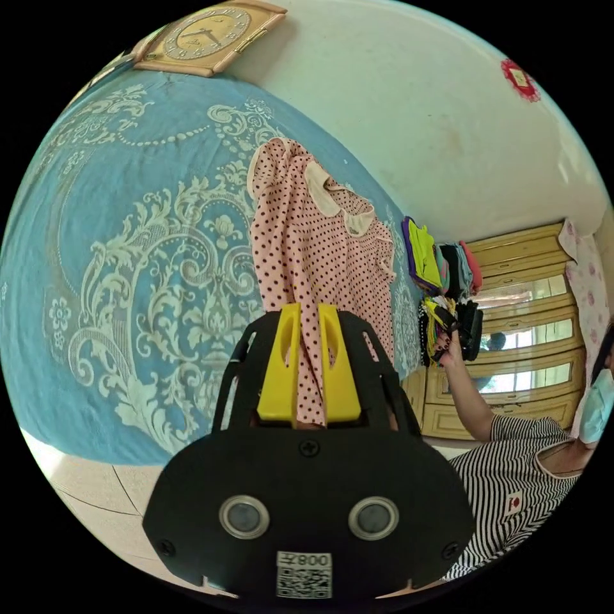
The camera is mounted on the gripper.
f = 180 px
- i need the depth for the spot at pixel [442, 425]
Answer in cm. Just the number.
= 141.6
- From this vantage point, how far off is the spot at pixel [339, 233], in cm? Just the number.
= 49.8
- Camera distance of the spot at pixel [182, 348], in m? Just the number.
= 0.209
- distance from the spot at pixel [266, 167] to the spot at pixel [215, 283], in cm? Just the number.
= 30.7
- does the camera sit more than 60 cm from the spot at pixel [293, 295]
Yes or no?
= No.
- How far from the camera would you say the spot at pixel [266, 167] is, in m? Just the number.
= 0.333
